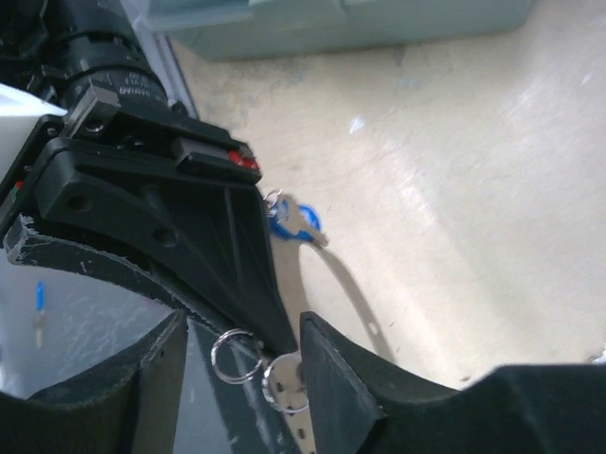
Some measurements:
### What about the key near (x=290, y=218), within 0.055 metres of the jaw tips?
no

